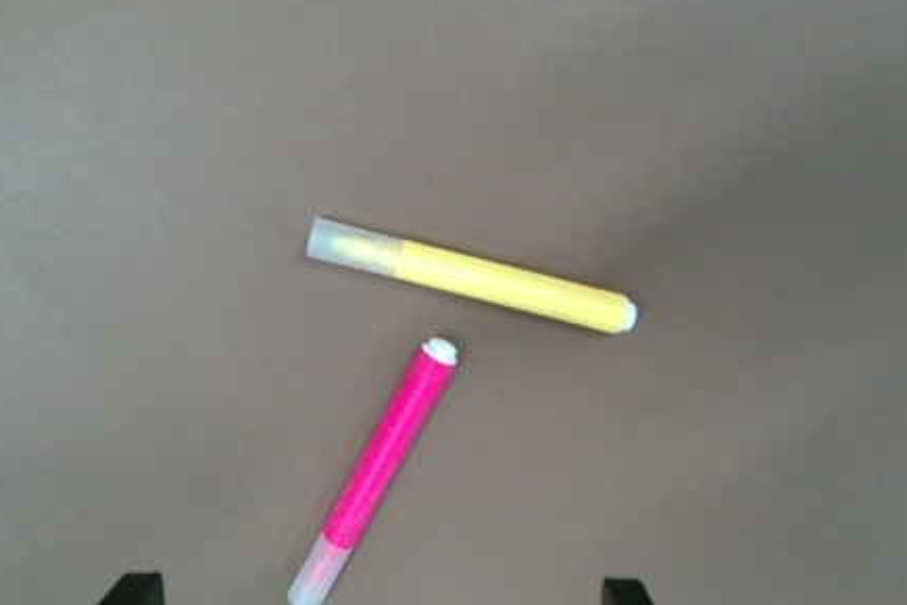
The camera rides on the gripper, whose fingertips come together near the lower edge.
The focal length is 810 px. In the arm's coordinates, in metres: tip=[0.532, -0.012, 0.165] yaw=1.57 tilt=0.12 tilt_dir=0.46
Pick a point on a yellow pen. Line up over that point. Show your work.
Yellow pen: pixel (459, 274)
Where the gripper would land: (389, 362)
Gap right in the image ≈ 0.028 m
Gap up in the image ≈ 0.037 m
Image right, in the arm's axes = (cos(yaw), sin(yaw)) = (cos(1.57), sin(1.57)) = (0.001, 1.000)
Image up, in the arm's axes = (-sin(yaw), cos(yaw)) = (-1.000, 0.001)
Move = gap right × image right + gap up × image up = 0.028 × (0.001, 1.000) + 0.037 × (-1.000, 0.001) = (-0.037, 0.028) m
Goal = tip + move = (0.532, -0.012) + (-0.037, 0.028) = (0.495, 0.016) m
Length of the move = √((-0.037)² + 0.028²) = 0.046 m
Lined up already (within 0.02 m)? 0.046 ≥ 0.02, so no
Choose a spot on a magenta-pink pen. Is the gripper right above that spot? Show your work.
Magenta-pink pen: pixel (430, 370)
Where the gripper would land: (389, 362)
Gap right in the image ≈ 0.016 m
Gap up in the image ≈ -0.002 m
Image right, in the arm's axes = (cos(yaw), sin(yaw)) = (cos(1.57), sin(1.57)) = (0.001, 1.000)
Image up, in the arm's axes = (-sin(yaw), cos(yaw)) = (-1.000, 0.001)
Move = gap right × image right + gap up × image up = 0.016 × (0.001, 1.000) + (-0.002) × (-1.000, 0.001) = (0.002, 0.016) m
Goal = tip + move = (0.532, -0.012) + (0.002, 0.016) = (0.534, 0.004) m
Length of the move = √(0.002² + 0.016²) = 0.016 m
Lined up (within 0.02 m)? 0.016 < 0.02, so yes
